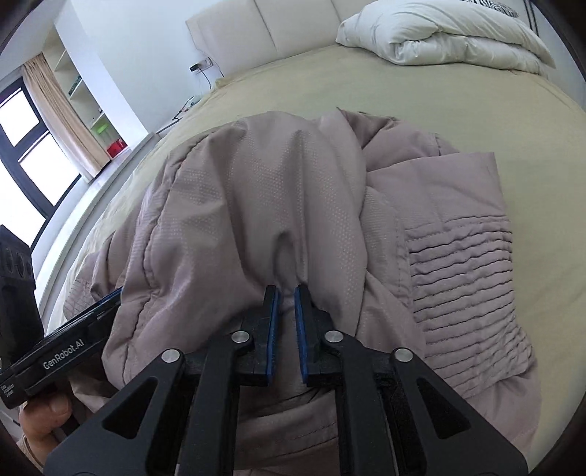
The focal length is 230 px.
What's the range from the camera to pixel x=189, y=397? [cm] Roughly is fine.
around 6 centimetres

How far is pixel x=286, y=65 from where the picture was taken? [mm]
around 871 millimetres

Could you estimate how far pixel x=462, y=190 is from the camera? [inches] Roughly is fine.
around 6 inches

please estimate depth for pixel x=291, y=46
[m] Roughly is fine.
around 1.04 metres

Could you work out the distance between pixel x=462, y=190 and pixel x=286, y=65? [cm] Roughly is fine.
around 109 centimetres

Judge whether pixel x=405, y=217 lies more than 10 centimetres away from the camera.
yes

